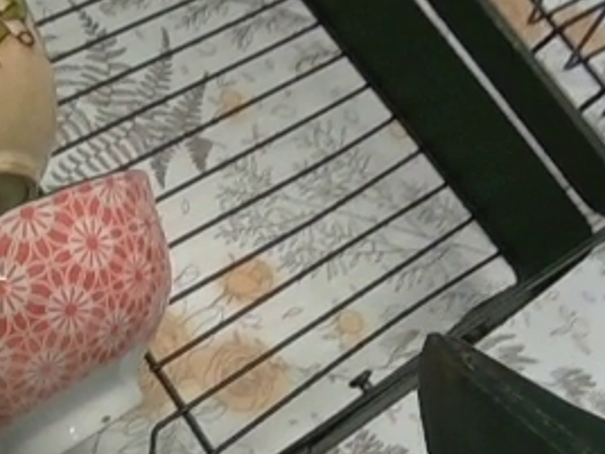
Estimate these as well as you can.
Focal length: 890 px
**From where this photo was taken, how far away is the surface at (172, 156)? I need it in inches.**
~14.3 in

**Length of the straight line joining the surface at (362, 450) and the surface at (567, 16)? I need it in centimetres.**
~25.8 cm

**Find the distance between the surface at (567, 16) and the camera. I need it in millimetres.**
~474 mm

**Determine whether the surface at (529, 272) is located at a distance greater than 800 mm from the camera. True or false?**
false

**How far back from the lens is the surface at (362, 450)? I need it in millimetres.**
~342 mm

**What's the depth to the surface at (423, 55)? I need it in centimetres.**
~35.8 cm

